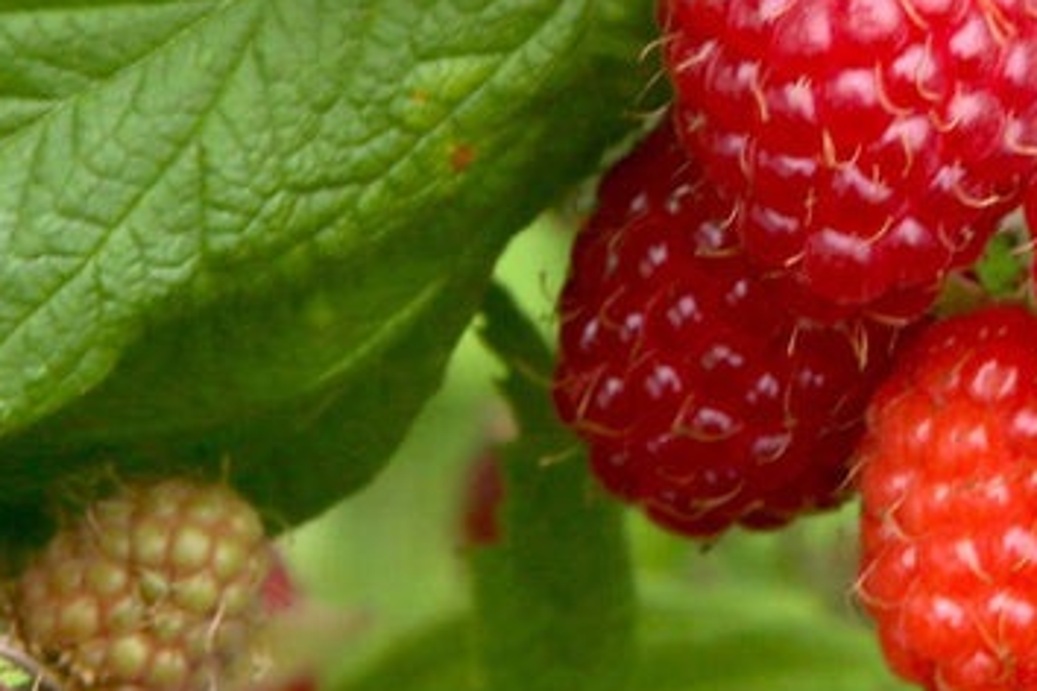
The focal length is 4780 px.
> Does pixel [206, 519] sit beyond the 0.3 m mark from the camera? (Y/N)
N.
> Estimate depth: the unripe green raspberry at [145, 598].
Roughly 0.214 m.
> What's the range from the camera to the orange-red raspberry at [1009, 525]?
Roughly 0.209 m.
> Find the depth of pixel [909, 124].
Roughly 0.204 m.
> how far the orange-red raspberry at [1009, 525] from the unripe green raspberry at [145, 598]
Roughly 0.039 m.
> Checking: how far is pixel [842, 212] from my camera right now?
Roughly 0.204 m.
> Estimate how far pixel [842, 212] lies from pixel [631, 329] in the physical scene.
Roughly 0.014 m.
